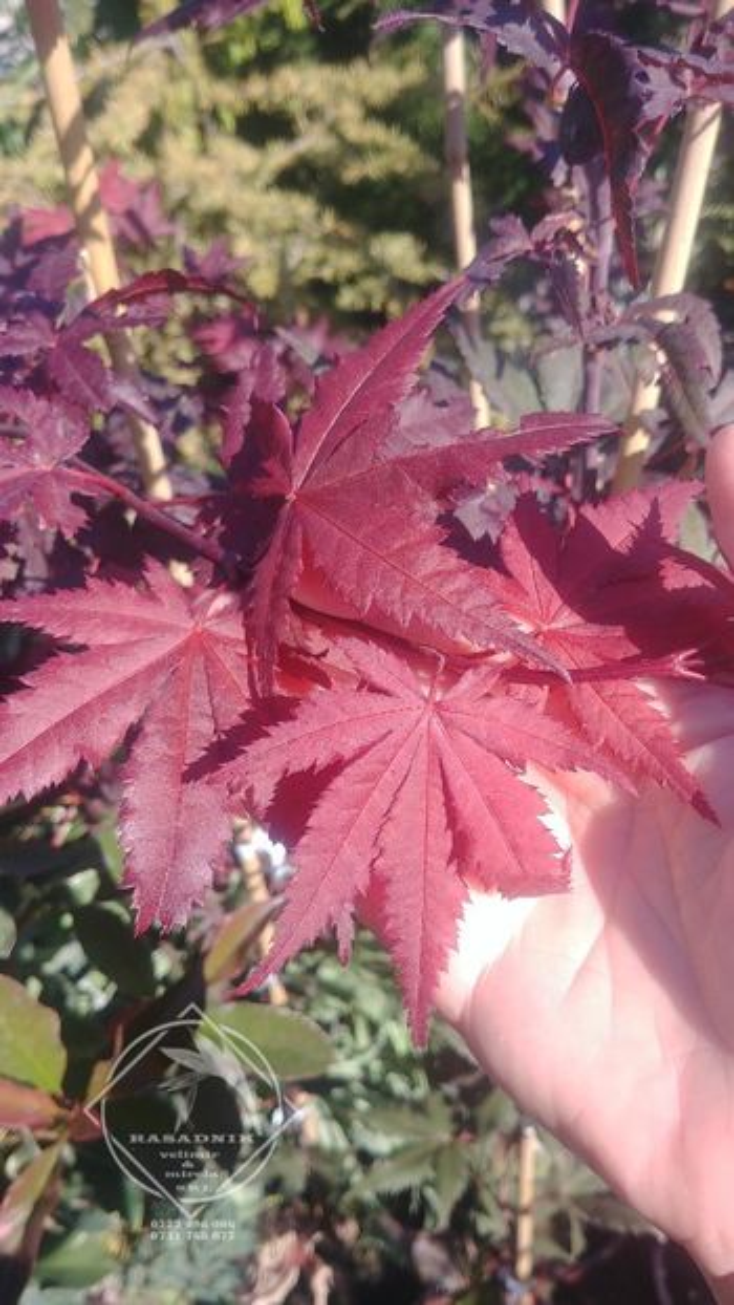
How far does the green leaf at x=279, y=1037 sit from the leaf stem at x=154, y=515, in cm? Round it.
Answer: Roughly 17 cm.
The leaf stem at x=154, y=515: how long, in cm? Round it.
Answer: Roughly 4 cm.
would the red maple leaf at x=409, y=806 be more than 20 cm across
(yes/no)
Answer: No.
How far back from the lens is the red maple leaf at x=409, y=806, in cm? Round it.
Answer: Roughly 36 cm.
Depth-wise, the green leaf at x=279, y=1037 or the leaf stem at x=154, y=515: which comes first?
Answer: The leaf stem.
